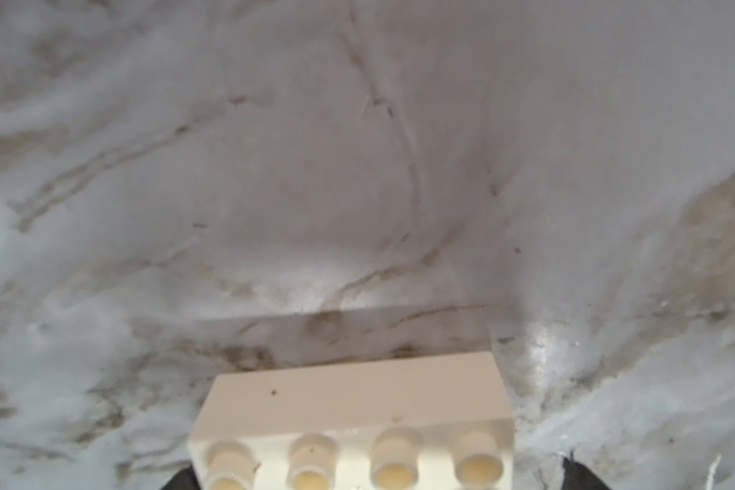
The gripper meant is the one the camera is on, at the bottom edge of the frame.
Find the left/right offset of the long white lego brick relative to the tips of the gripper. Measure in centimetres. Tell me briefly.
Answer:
Roughly 0.5 centimeters left for the long white lego brick.
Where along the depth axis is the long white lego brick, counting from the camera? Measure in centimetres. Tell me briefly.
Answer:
About 8.5 centimeters from the camera.
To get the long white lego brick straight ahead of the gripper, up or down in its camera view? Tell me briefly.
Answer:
Direction: up.
